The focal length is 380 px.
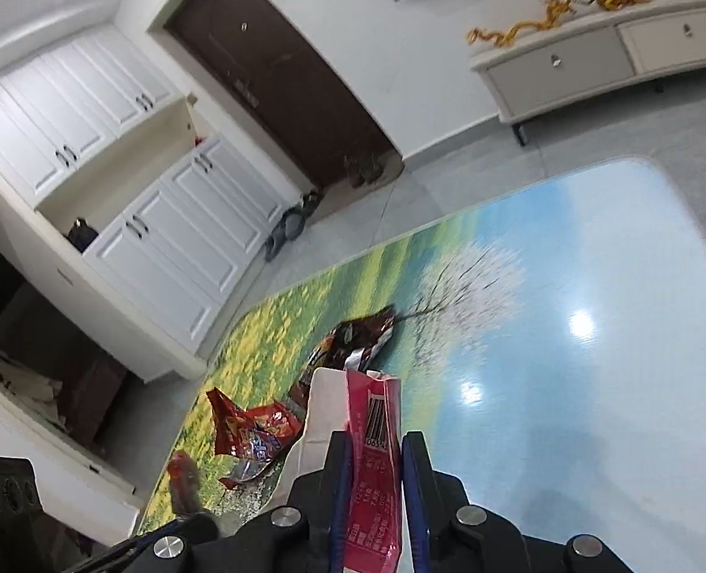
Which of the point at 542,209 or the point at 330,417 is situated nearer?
the point at 330,417

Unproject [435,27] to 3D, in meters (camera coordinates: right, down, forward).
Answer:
(0.352, -1.226, 1.450)

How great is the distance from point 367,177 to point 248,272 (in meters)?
0.98

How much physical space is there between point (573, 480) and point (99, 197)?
2.61 metres

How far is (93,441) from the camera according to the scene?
263.6cm

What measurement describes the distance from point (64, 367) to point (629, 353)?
367.1 cm

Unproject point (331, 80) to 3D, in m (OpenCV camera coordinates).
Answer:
(-0.163, -1.432, 2.361)

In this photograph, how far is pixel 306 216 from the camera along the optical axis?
2736 mm

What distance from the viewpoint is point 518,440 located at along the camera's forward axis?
0.581 feet

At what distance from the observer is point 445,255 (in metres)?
0.34

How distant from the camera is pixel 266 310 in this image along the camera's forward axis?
0.55m

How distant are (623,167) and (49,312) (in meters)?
3.75

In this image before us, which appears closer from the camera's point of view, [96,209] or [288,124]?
[96,209]

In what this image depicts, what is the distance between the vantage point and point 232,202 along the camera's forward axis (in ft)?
8.25

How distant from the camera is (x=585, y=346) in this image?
0.19 m

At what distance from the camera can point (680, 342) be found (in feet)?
0.47

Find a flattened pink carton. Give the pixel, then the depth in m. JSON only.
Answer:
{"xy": [376, 461], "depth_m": 0.111}

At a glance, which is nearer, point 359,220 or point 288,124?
point 359,220
